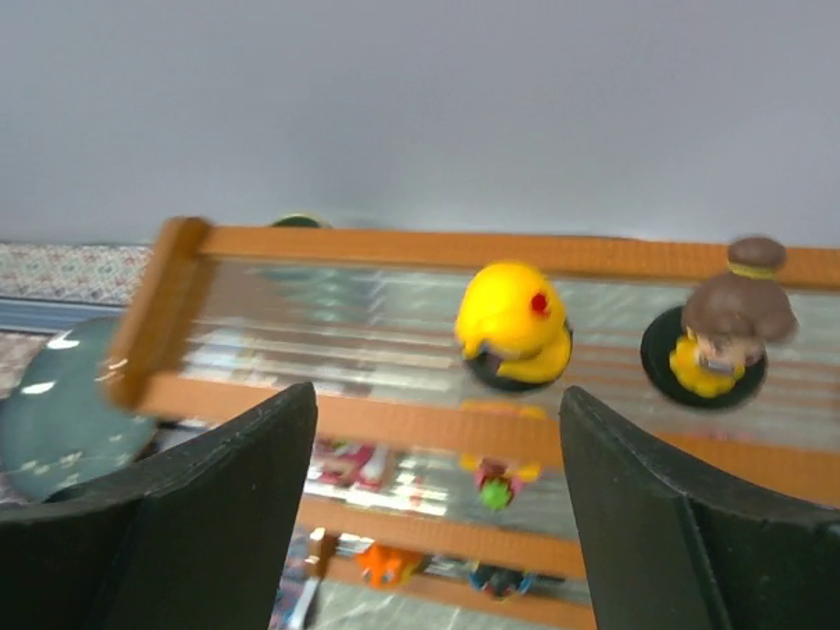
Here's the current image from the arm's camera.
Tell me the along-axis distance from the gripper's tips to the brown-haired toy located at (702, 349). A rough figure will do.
around 0.03 m
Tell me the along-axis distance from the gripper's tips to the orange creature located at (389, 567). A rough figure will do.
around 0.04 m
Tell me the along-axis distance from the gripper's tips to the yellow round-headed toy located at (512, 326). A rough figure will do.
around 0.03 m
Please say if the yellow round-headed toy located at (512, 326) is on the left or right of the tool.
right
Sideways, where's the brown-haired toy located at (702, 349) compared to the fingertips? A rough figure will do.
right by 0.09 m
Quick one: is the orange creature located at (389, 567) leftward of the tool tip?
yes
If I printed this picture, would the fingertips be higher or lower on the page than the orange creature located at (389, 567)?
higher
